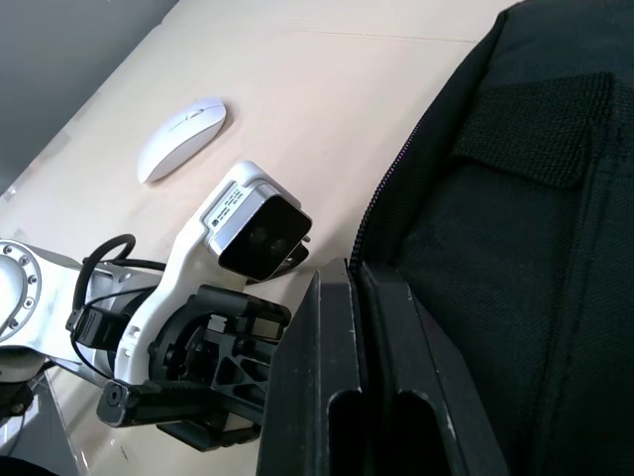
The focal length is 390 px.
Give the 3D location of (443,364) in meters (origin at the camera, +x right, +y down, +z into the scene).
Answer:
(0.020, 0.020, 0.062)

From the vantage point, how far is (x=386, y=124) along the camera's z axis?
0.266 meters

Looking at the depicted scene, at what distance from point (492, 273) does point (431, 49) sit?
23.8 cm

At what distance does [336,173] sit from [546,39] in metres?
0.140

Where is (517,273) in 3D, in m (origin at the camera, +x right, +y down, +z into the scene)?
(0.051, 0.009, 0.100)

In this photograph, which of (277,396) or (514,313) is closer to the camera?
(277,396)

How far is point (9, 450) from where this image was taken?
275 mm

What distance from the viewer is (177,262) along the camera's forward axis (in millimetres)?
170

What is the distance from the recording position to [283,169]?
0.959 ft

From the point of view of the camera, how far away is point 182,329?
0.160m

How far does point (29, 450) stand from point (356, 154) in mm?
305

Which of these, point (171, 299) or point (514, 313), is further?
point (171, 299)

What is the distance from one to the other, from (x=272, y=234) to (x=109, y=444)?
0.588 ft

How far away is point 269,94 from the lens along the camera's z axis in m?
0.360

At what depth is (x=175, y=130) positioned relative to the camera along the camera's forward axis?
385 mm

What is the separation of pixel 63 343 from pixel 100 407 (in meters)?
0.090

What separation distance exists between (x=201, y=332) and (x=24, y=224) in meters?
0.461

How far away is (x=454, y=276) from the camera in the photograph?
10.6 centimetres

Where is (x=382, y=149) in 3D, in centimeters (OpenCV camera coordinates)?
(4.1, -5.9, 25.6)

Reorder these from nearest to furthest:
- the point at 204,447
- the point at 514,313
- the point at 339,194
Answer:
the point at 514,313 → the point at 204,447 → the point at 339,194

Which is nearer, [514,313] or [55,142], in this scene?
[514,313]

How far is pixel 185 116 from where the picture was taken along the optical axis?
39.3 cm

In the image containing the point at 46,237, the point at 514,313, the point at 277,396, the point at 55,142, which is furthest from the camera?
the point at 55,142
